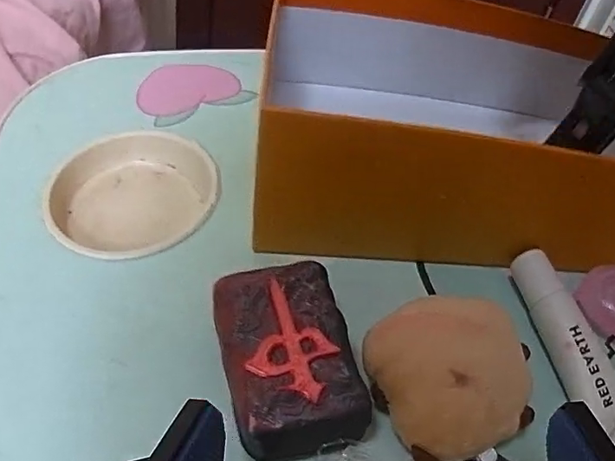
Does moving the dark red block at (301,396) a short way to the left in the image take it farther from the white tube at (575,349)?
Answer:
Yes.
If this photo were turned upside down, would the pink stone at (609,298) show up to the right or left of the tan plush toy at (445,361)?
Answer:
Left.
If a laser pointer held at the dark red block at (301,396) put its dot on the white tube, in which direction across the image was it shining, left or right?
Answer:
Right.
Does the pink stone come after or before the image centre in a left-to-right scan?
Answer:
After.
